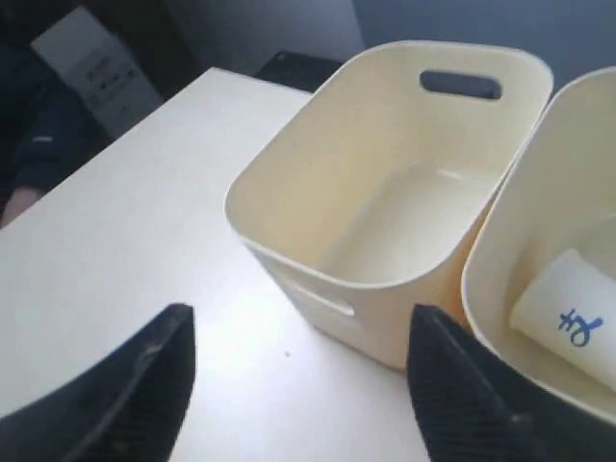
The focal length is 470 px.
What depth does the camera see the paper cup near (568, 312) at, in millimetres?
About 300 mm from the camera.
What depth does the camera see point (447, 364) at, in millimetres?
About 95 mm from the camera.
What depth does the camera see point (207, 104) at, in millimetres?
About 750 mm from the camera.
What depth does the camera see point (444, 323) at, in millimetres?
About 105 mm from the camera.
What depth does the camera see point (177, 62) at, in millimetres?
About 1749 mm from the camera.
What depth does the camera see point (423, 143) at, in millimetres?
About 488 mm from the camera.
